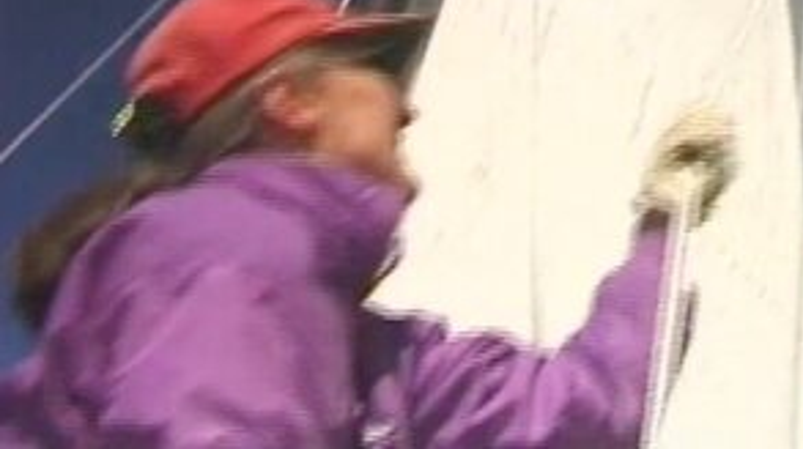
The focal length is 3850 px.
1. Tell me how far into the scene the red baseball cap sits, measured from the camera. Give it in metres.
3.31
